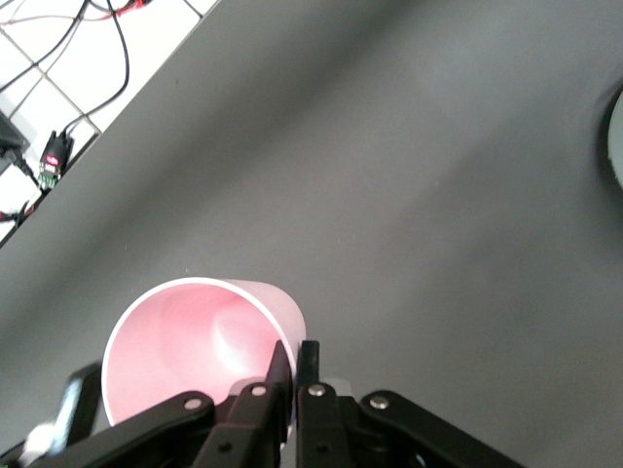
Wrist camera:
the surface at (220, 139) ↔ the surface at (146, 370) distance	431 millimeters.
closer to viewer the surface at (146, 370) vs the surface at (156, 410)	The surface at (156, 410).
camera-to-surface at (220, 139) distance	561 millimeters.
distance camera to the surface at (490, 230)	544 millimeters.
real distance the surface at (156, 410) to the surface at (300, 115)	493 millimeters.
